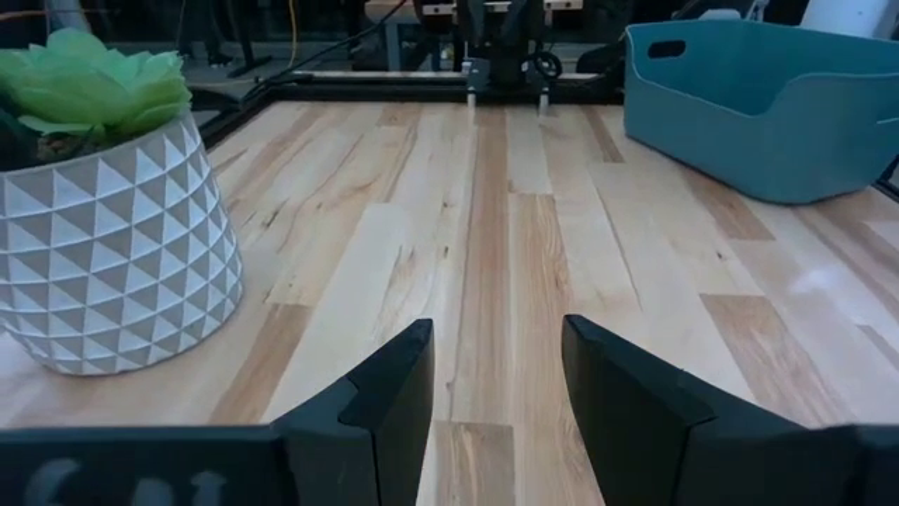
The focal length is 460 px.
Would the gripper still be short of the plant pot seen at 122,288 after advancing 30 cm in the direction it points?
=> No
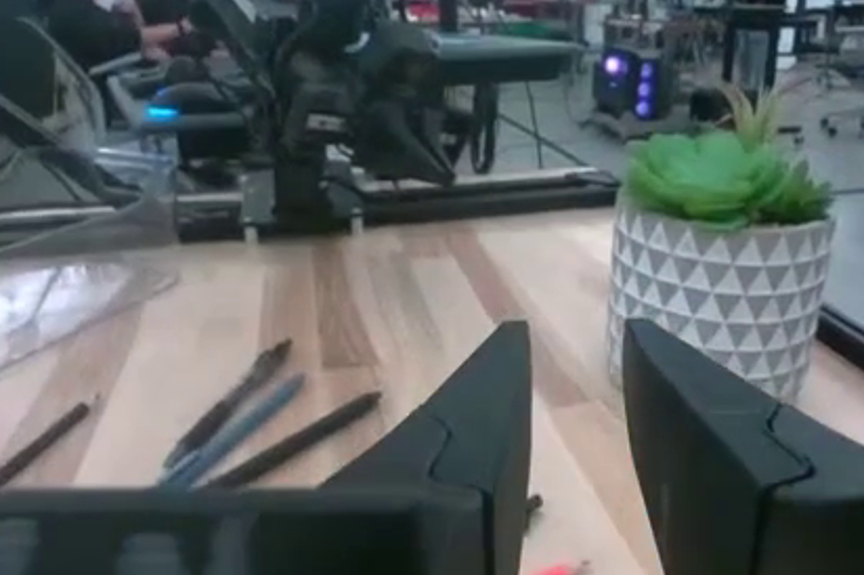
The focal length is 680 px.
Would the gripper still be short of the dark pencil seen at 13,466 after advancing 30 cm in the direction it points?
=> No
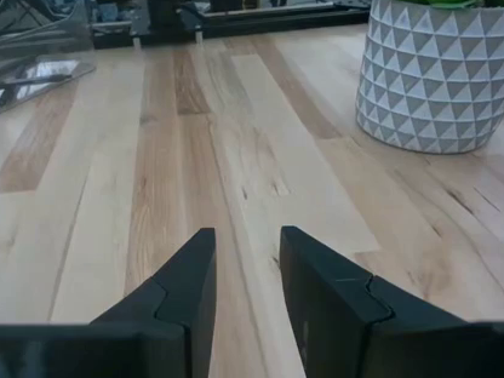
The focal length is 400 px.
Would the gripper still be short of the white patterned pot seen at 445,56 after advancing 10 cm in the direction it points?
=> Yes
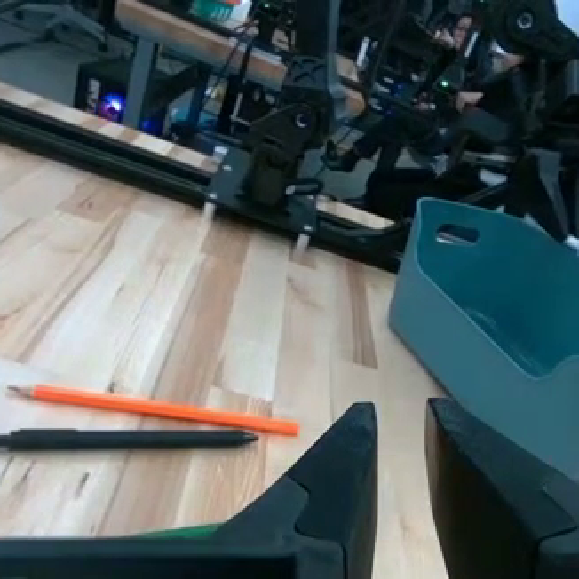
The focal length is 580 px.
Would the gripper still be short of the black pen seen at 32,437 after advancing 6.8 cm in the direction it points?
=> Yes
